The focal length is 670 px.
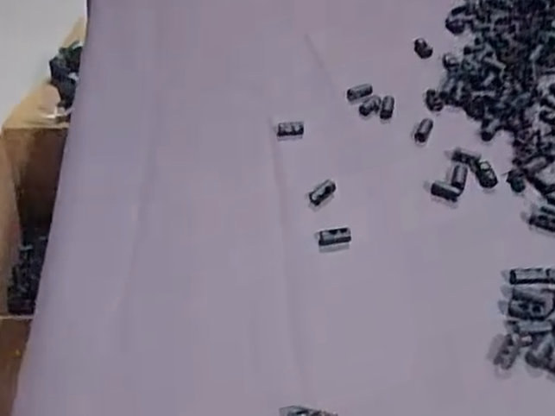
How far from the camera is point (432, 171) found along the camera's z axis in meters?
0.468

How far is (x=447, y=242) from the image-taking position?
1.699 feet

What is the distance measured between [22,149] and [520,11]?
0.716 metres

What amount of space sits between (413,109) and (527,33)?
13.7 cm

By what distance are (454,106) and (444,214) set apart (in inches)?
3.19

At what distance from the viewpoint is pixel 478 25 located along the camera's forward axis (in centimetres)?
59.0

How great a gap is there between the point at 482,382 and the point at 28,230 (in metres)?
0.740

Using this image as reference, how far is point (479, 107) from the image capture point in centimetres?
50.0

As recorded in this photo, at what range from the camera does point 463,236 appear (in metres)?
0.514

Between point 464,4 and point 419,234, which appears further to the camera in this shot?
point 464,4

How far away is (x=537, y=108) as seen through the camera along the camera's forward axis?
19.80 inches

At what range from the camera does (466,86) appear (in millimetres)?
513

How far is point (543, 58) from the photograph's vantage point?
0.540 meters

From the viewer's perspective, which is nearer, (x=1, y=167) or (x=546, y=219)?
(x=546, y=219)

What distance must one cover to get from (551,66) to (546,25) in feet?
0.167

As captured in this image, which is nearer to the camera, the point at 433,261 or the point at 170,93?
the point at 433,261

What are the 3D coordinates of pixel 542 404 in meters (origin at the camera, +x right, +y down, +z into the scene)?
(0.226, 0.168, 0.577)

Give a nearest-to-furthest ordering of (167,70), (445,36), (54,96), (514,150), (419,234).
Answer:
(514,150), (419,234), (445,36), (167,70), (54,96)

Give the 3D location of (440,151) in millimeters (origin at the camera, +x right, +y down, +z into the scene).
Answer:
(115, -40, 476)

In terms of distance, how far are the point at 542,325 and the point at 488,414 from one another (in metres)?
0.256

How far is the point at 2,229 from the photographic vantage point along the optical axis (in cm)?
103.7

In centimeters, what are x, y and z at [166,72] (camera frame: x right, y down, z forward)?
(-15.4, -18.8, 93.4)

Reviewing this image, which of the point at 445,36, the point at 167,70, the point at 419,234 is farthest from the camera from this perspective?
the point at 167,70
